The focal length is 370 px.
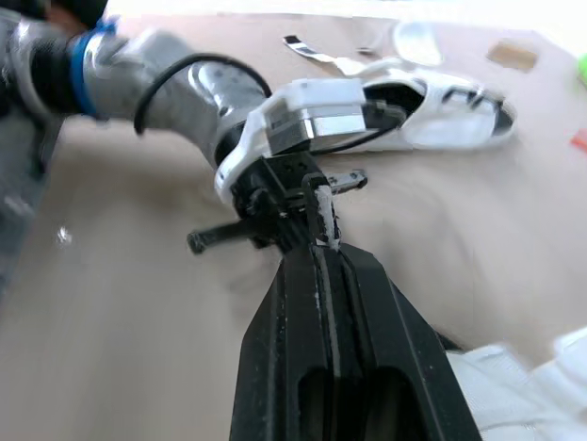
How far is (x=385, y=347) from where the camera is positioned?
2.37 inches

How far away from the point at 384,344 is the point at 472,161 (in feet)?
1.241

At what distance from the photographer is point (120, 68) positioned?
241mm

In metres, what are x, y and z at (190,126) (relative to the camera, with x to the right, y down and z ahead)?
(-0.069, -0.063, 0.249)

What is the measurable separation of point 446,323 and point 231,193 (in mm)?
161

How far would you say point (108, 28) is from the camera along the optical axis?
10.27 inches

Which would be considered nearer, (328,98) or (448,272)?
(328,98)

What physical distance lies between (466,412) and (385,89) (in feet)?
1.119

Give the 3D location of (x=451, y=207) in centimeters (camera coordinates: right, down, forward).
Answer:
(14.0, -1.1, 33.1)

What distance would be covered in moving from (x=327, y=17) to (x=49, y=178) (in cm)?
53.1

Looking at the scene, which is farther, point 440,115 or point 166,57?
point 440,115

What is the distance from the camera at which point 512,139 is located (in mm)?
432

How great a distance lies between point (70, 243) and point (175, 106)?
0.358ft

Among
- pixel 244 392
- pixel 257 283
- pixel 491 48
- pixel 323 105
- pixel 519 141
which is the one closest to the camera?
pixel 244 392

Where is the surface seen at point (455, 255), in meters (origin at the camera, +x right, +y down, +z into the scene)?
(0.126, 0.027, 0.290)

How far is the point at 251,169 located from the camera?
8.18 inches

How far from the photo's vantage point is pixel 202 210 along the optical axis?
0.267m

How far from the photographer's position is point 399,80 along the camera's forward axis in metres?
0.345

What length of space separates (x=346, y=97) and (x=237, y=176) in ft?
0.255

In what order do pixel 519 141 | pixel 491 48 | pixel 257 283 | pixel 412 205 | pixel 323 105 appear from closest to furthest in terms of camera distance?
pixel 323 105 → pixel 257 283 → pixel 412 205 → pixel 519 141 → pixel 491 48

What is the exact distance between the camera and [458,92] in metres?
0.340

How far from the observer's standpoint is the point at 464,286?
0.269m

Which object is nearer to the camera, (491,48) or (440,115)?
(440,115)
